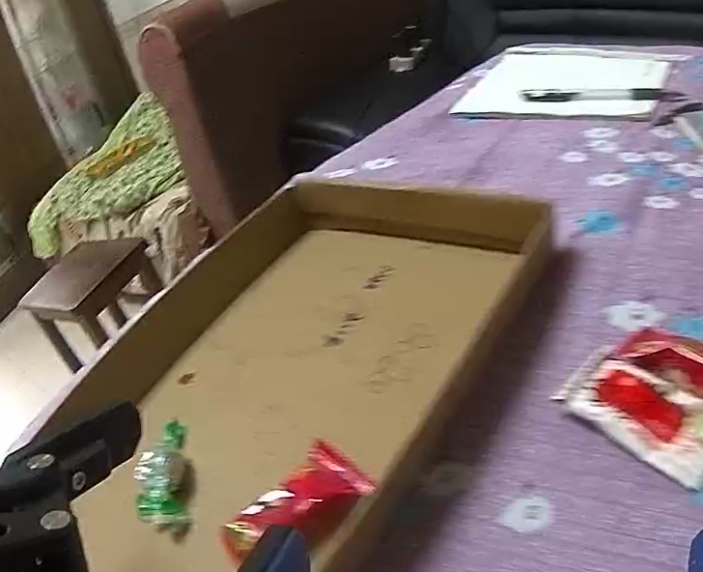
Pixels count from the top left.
(1) In this picture, how far from the camera is pixel (38, 564)?
Solution: ~10.2 centimeters
(2) Say the depth of pixel (414, 558).
Solution: ~21.1 centimeters
(3) depth from camera for pixel (547, 49)
Solution: ~63.2 centimeters
(4) how far is pixel (101, 111) from pixel (38, 564) in real life
Solution: ~350.0 centimeters
